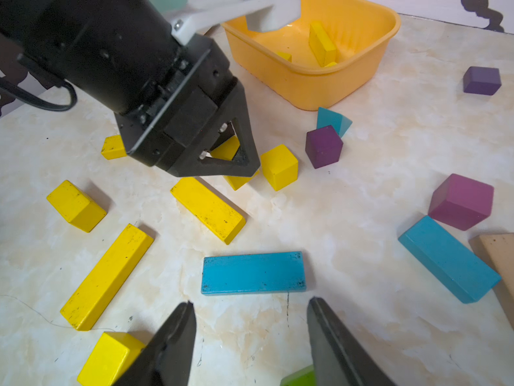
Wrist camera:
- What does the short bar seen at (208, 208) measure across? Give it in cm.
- 3.0 centimetres.
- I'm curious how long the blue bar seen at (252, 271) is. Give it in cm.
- 9.1 centimetres.
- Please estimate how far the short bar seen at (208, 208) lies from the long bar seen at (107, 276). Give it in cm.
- 11.2 centimetres.
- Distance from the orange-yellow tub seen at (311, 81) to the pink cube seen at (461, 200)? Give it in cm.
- 17.8 centimetres.
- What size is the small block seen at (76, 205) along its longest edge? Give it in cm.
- 6.3 centimetres.
